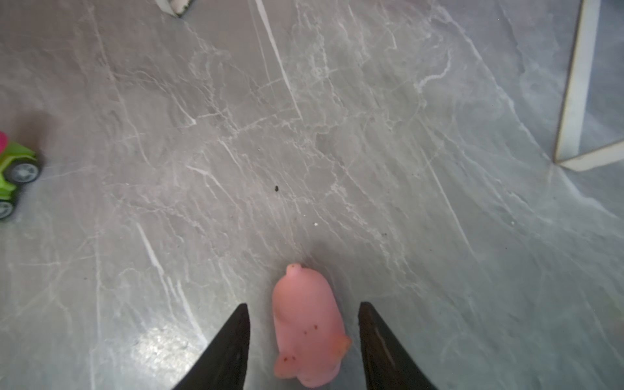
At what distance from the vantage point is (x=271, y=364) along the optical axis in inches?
4.36

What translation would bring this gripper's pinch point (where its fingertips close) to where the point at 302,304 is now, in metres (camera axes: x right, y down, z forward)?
(0.000, -0.003, 0.001)

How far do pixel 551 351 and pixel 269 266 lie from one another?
151 mm

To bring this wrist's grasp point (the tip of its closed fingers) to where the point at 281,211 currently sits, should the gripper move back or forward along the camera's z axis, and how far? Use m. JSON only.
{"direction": "forward", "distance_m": 0.035}

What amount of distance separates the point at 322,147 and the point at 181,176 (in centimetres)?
8.9

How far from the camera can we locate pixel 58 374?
0.110 m

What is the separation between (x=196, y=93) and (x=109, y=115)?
0.190ft

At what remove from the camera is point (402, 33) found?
0.161 meters

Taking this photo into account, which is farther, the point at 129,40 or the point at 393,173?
the point at 129,40

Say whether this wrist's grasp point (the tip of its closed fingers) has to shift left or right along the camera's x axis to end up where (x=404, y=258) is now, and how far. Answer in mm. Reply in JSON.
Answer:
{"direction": "right", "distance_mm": 57}

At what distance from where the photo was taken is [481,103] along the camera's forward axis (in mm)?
147

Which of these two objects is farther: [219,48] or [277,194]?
[219,48]

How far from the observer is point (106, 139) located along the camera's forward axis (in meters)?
0.140

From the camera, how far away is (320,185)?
0.437 ft

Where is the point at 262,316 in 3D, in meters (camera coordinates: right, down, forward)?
(-0.022, 0.064, 0.116)

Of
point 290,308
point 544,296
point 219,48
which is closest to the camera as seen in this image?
point 290,308

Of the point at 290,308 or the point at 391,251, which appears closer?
the point at 290,308

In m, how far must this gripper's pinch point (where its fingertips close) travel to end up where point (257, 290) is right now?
0.035

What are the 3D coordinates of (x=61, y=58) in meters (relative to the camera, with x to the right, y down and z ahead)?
(-0.173, -0.086, 0.155)

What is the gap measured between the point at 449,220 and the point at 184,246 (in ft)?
0.504

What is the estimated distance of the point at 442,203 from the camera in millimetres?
131

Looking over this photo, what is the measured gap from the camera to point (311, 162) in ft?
0.449

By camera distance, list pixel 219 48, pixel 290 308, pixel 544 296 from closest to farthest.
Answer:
pixel 290 308, pixel 544 296, pixel 219 48

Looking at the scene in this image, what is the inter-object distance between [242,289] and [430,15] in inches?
8.70

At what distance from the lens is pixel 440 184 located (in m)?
0.133

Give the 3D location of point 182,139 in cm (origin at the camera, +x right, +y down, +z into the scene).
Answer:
(-7.8, -2.9, 14.0)

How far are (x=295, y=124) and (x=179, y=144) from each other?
0.245 ft
